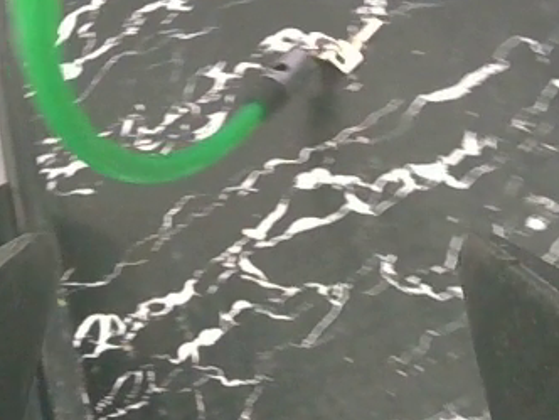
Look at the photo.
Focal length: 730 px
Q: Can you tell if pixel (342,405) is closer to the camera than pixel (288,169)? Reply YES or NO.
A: YES
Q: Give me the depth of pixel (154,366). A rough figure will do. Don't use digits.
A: Forty-four centimetres
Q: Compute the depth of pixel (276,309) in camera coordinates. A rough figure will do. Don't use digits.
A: Forty-two centimetres
